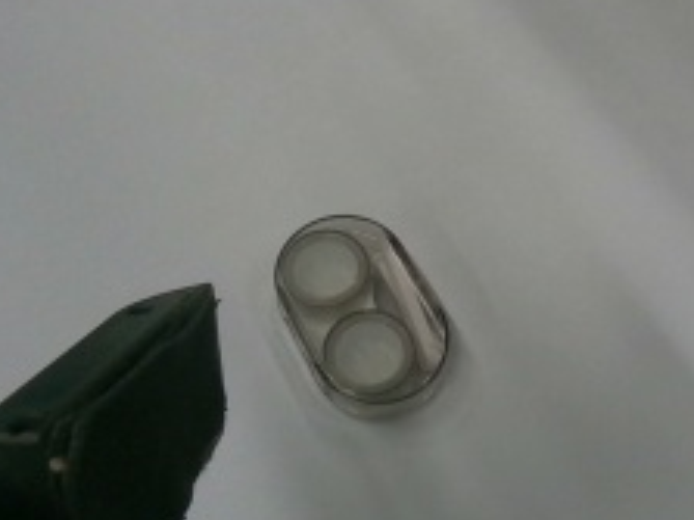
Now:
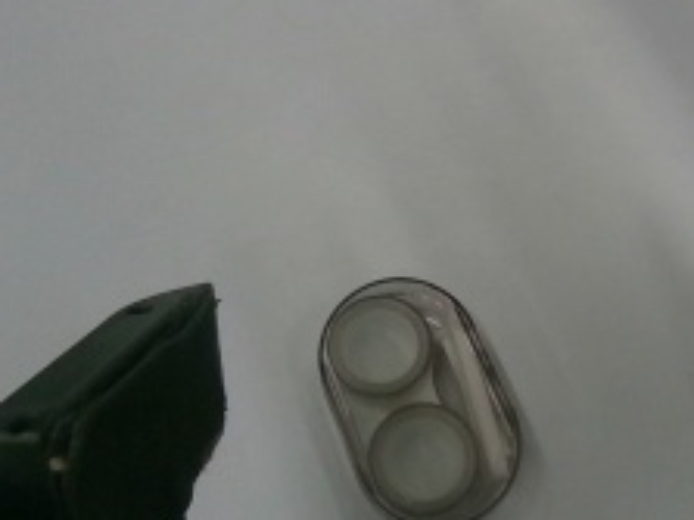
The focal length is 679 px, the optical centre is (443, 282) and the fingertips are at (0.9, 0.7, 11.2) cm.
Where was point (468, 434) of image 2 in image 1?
[404, 331]
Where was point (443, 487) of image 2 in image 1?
[386, 374]
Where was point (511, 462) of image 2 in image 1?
[442, 352]
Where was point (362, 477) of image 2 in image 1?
[318, 372]
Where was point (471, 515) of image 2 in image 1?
[411, 391]
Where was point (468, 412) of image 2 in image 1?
[403, 315]
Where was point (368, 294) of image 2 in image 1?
[313, 229]
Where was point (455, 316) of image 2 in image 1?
[388, 242]
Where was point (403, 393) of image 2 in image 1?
[347, 304]
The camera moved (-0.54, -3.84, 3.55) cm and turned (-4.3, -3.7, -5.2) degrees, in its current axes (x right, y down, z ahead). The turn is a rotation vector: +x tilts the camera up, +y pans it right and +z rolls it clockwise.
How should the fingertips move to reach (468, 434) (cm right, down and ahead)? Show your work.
Match in image 1: (404, 331)
Lens distortion: small
With the camera's turn undone = (404, 331) rotated by (4.3, 3.7, 5.2) degrees = (446, 278)
Parallax in y = 278 - 434 = -156 px
Pixels from centre = 278 - 282 = -4 px
Depth = (focal length * move down - pixels from centre * move ahead) / parallax = (679 * (-3.84) - (-4) * 3.55) / (-156) = (-2607.36 - (-14.2)) / (-156) = -2593.16 / (-156) = 16.6 cm
Right of the camera = (x - centre x) * depth / focal length = (468 - 443) * 16.6 / 679 = 0.6 cm
Down from the camera = (y - centre y) * depth / focal length = (434 - 282) * 16.6 / 679 = 3.7 cm
From the fingertips = (right, down, depth) - fingertips = (0.6, 3.7, 16.6) - (0.9, 0.7, 11.2) = (-0.3, 3.0, 5.4) cm
Would the fingertips close on that exact spot? no
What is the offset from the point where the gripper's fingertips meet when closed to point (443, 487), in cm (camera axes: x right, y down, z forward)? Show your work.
Match in image 1: (386, 374)
Lens distortion: small
With the camera's turn undone = (386, 374) rotated by (4.3, 3.7, 5.2) degrees = (424, 319)
Parallax in y = 319 - 487 = -168 px
Pixels from centre = 319 - 282 = 37 px
Depth = (focal length * move down - pixels from centre * move ahead) / parallax = (679 * (-3.84) - 37 * 3.55) / (-168) = (-2607.36 - 131.35) / (-168) = -2738.71 / (-168) = 16.3 cm
Right of the camera = (x - centre x) * depth / focal length = (443 - 443) * 16.3 / 679 = 0.0 cm
Down from the camera = (y - centre y) * depth / focal length = (487 - 282) * 16.3 / 679 = 4.9 cm
From the fingertips = (right, down, depth) - fingertips = (0.0, 4.9, 16.3) - (0.9, 0.7, 11.2) = (-0.9, 4.2, 5.1) cm
Would the fingertips close on that exact spot? no
